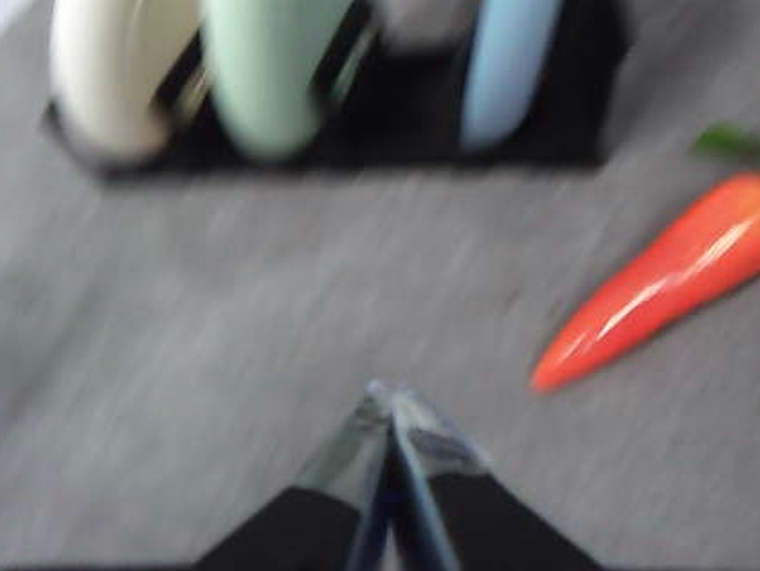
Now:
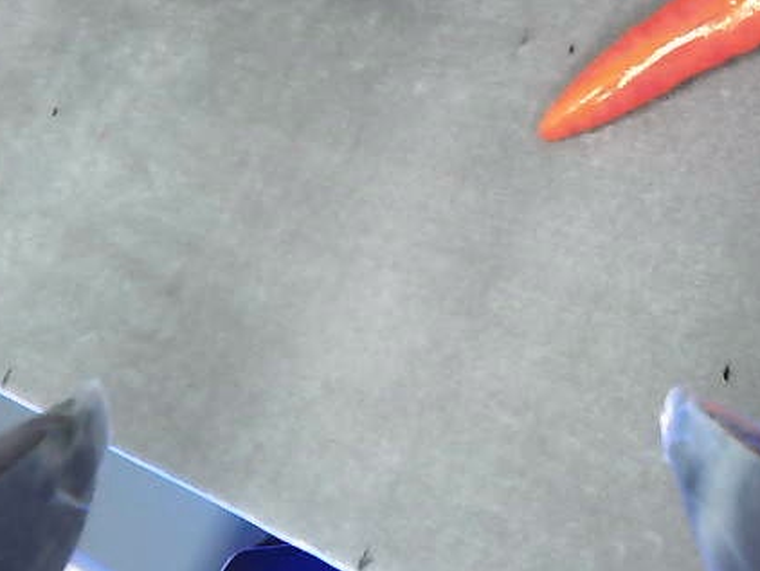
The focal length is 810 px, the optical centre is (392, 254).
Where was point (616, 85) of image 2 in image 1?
[599, 334]
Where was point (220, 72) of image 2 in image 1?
[230, 359]
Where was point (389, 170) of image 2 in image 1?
hidden
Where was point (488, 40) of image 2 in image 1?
[478, 307]
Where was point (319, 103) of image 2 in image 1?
[323, 377]
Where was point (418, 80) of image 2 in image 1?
[416, 347]
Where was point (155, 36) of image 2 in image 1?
[170, 333]
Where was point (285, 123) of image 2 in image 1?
[291, 399]
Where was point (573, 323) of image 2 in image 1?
hidden
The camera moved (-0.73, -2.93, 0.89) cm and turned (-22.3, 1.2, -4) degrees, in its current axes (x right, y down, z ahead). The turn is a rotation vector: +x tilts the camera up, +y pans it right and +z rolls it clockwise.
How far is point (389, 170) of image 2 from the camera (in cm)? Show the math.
Match in image 1: hidden, so can't triangulate
Depth ≈ 39.5 cm
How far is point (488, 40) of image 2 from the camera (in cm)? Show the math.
Match in image 1: (478, 307)
Lens distortion: small
Corrected for the turn = (478, 307) rotated by (22.3, -1.2, 4) degrees = (472, -12)
Shift in y = -12 - 40 = -52 px
Pixels from centre = -12 - 254 = -266 px
Depth = (focal length · move down - pixels from centre · move ahead) / shift = (810 · (-2.93) - (-266) · 0.89) / (-52) = (-2373.3 - (-236.74)) / (-52) = -2136.56 / (-52) = 41.1 cm
